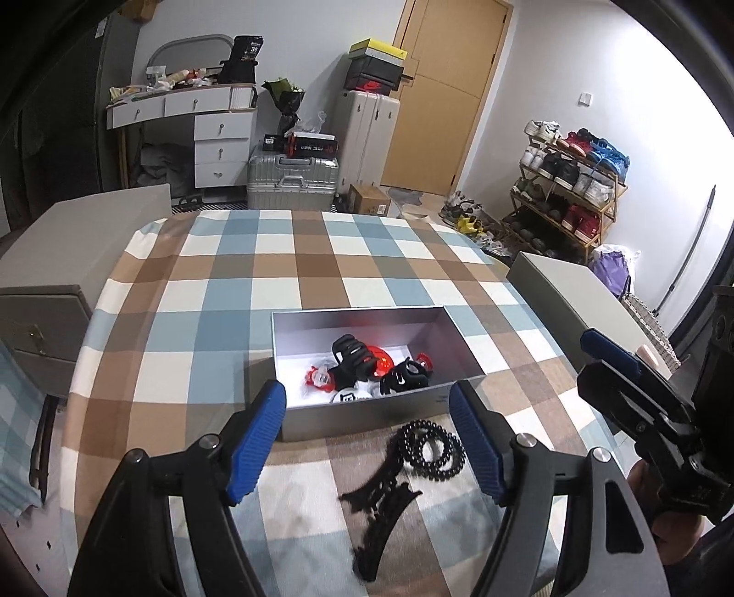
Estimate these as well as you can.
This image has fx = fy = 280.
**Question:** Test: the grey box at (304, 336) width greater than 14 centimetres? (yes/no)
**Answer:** no

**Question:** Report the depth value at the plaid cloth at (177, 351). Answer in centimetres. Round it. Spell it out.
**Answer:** twenty-five centimetres

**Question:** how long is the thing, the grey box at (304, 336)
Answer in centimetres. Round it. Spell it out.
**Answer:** nineteen centimetres

